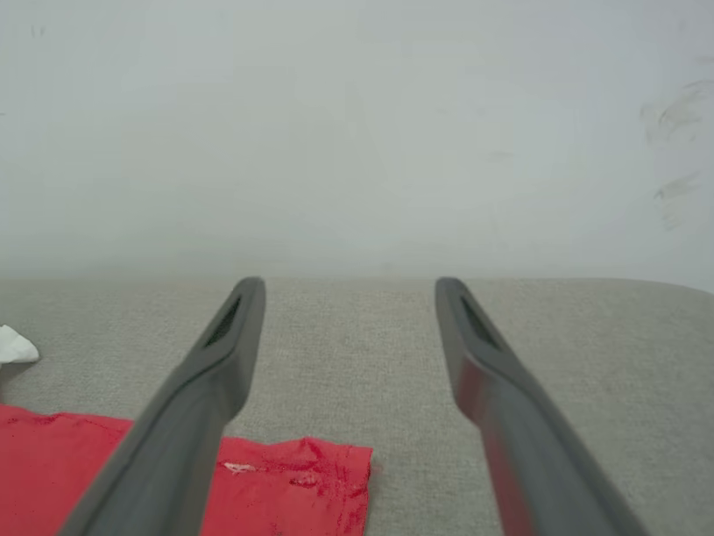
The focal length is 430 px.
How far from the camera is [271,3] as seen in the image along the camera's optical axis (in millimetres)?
447

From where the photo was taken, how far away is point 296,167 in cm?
54.3

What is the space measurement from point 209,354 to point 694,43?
566mm

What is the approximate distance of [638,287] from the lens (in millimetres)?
410

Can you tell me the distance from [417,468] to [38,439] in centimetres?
24.4

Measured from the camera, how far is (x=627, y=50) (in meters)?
0.440

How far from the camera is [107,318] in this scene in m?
0.388

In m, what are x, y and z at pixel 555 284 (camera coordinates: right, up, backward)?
(0.189, -0.015, -0.411)

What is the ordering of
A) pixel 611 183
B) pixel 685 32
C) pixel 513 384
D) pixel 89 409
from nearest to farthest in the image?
1. pixel 513 384
2. pixel 89 409
3. pixel 685 32
4. pixel 611 183

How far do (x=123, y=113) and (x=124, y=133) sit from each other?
26 mm

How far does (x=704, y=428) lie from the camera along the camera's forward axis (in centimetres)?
26.1

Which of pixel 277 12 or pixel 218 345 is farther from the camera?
pixel 277 12

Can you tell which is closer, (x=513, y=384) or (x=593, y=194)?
(x=513, y=384)

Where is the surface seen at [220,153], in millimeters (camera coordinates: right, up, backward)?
(-176, 148, -543)

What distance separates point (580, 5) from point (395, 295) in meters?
0.345

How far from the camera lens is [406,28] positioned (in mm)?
449

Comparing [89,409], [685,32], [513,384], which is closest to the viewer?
[513,384]

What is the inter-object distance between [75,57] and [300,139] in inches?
11.42

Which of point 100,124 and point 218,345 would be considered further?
point 100,124

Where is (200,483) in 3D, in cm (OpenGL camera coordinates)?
(-2.4, -3.3, -6.5)

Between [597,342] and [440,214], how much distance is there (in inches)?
10.74

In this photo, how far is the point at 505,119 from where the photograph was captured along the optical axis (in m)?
0.489

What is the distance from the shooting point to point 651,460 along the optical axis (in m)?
0.242
